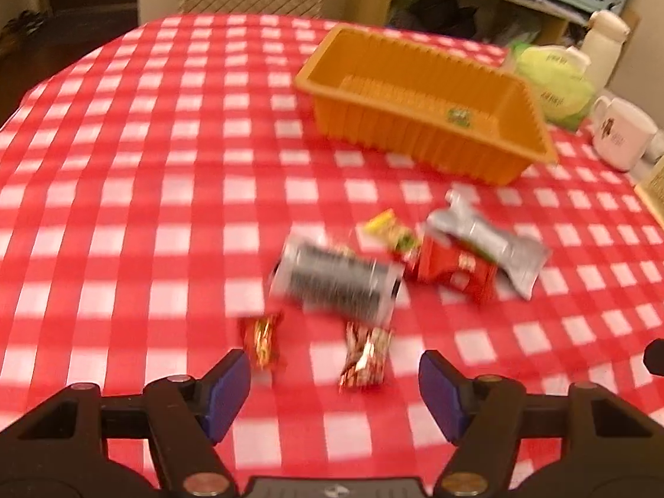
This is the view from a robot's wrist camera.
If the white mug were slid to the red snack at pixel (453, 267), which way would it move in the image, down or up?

Down.

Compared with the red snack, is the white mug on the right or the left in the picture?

Right.

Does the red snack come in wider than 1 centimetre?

Yes.

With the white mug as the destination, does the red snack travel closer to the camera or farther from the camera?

Farther.

